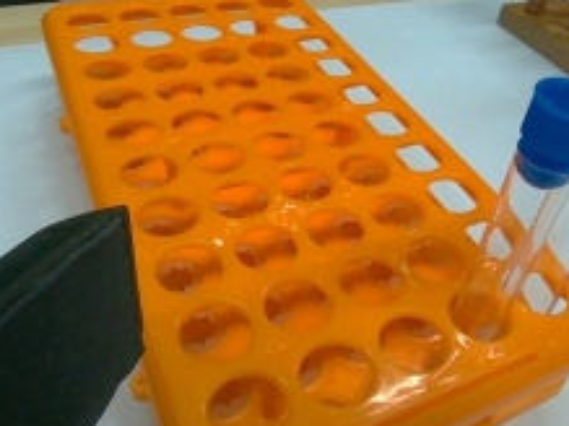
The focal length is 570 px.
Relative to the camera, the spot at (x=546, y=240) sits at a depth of 13.1 cm.
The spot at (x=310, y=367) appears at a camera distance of 14.4 cm.
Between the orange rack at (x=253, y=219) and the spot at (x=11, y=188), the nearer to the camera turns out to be the orange rack at (x=253, y=219).
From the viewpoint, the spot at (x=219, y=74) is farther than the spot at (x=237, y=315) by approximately 8.6 cm.
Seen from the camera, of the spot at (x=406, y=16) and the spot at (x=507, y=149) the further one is the spot at (x=406, y=16).
